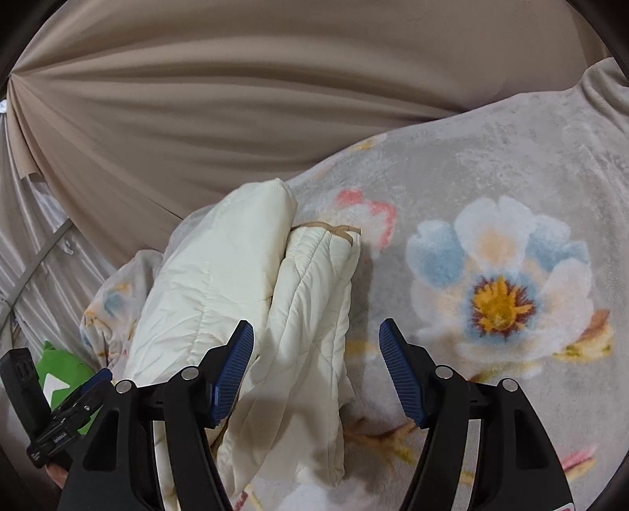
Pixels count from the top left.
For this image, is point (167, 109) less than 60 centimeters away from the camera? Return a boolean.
True
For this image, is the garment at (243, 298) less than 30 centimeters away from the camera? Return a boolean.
True
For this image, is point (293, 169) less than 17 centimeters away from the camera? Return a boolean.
False
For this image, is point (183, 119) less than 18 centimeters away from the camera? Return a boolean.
False
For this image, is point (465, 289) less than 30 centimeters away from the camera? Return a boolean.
True
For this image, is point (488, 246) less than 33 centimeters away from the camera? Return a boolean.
True
